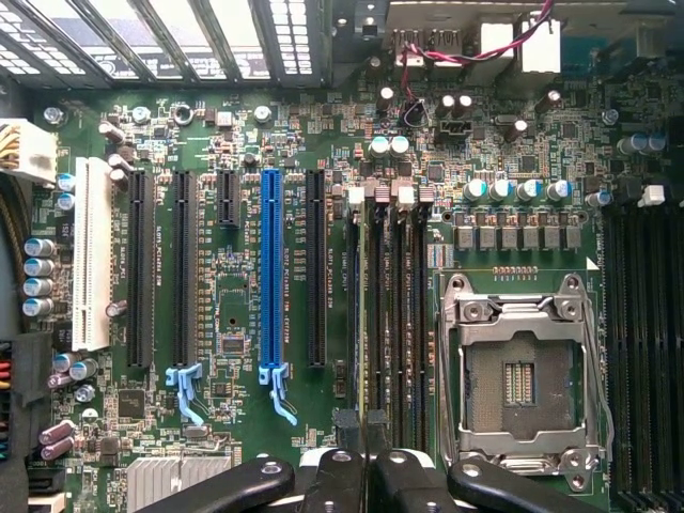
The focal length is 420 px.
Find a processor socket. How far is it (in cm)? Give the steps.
Position in the image: (519, 375)
Opposite edges: (438, 381), (596, 383)
Apparent size = √((596 - 438)² + (383 - 381)²) = 158 px
Real size ≈ 7.7 cm
Depth = focal length × real size / apparent size = 420 × 7.7 / 158 = 20.5 cm
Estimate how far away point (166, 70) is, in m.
0.193
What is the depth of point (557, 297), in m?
0.200
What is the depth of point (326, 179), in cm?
20.5
